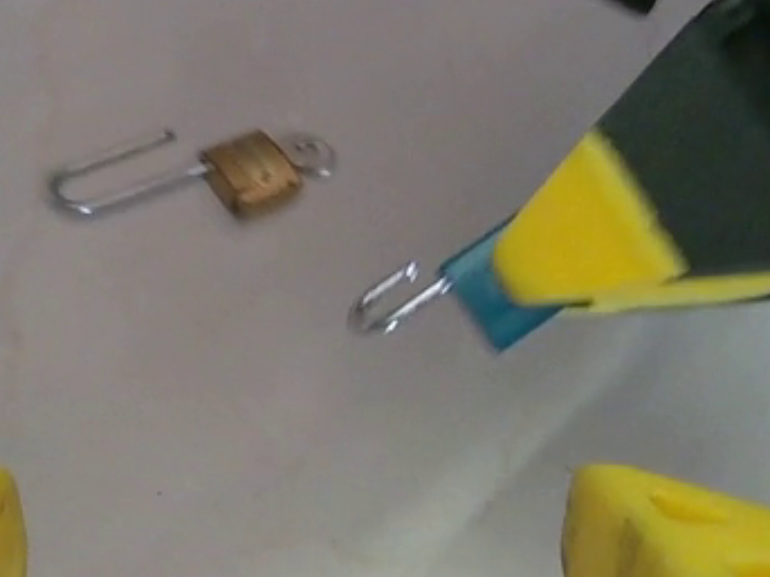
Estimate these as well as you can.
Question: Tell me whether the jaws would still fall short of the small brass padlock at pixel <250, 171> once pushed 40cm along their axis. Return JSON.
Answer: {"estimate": false}

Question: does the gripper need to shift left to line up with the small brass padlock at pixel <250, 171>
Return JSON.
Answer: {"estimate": true}

